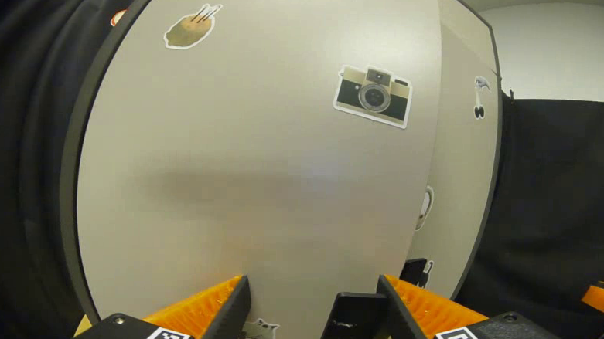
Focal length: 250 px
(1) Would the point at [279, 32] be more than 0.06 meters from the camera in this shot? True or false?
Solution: True
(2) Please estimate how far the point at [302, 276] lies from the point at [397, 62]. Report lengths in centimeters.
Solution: Approximately 17.9 centimeters
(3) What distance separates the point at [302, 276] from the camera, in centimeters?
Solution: Approximately 14.2 centimeters
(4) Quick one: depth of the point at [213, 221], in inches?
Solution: Approximately 5.2 inches
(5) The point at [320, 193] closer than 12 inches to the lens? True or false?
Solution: True
